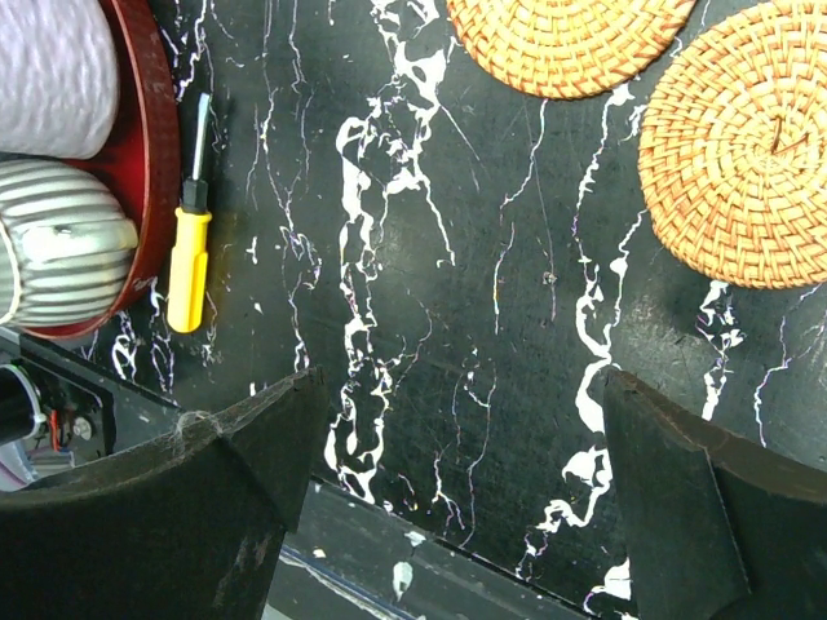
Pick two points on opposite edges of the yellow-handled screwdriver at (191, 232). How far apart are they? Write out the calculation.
Real size: about 14.6 cm
Edge pixels: (183, 332), (203, 93)
Apparent size = sqrt((203 - 183)^2 + (332 - 93)^2) = 240 px
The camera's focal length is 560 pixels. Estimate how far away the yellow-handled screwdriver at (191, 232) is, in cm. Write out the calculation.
Distance = focal length * real size / apparent size = 560 * 14.6 / 240 = 34.1 cm
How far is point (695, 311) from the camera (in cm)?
22.7
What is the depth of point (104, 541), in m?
0.064
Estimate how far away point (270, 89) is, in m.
0.296
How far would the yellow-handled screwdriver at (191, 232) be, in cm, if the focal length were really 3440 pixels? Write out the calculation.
Distance = focal length * real size / apparent size = 3440 * 14.6 / 240 = 209.3 cm
